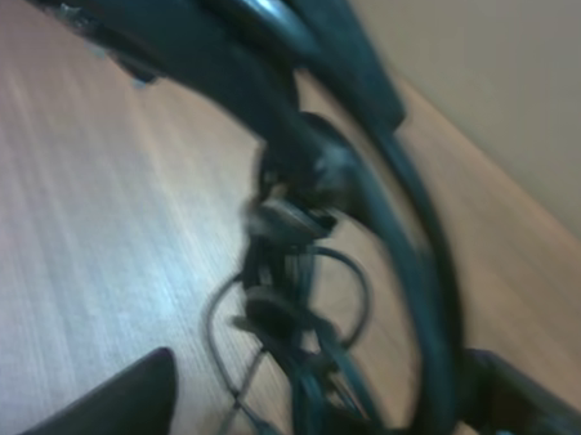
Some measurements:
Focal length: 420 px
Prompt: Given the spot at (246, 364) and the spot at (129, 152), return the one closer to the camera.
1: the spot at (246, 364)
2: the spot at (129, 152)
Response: 1

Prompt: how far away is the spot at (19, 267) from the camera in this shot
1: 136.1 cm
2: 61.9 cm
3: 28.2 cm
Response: 3

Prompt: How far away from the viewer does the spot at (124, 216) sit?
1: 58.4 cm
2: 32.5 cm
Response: 2

